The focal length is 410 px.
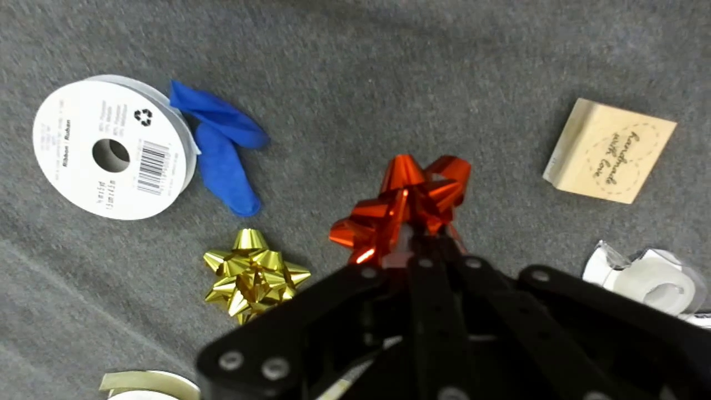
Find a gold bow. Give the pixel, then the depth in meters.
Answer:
(253, 278), 0.262 meters

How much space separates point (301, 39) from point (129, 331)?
24.5 centimetres

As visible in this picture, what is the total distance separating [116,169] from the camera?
0.765 ft

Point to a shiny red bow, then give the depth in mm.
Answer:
[397,208], 157 mm

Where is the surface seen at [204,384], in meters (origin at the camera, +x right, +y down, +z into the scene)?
(-0.029, 0.035, 0.079)

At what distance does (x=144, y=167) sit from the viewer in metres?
0.231

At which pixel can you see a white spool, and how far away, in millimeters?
[73,139], 222 millimeters

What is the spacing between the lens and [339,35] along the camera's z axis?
0.730 feet

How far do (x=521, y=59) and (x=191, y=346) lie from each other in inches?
11.92

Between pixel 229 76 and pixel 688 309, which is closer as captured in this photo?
pixel 229 76

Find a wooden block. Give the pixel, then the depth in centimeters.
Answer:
[622,152], 23.1 centimeters

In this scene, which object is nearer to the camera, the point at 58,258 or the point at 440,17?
the point at 440,17

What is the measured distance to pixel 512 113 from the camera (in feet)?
0.796

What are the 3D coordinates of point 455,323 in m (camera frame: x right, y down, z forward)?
(0.022, 0.027, 0.092)

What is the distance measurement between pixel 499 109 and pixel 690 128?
121 mm

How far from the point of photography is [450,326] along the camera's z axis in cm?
9.1

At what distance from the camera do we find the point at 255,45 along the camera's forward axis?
224mm

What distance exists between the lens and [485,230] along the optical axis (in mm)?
277

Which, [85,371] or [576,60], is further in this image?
[85,371]

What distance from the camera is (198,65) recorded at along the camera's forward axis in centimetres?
22.7

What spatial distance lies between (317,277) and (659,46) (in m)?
0.250
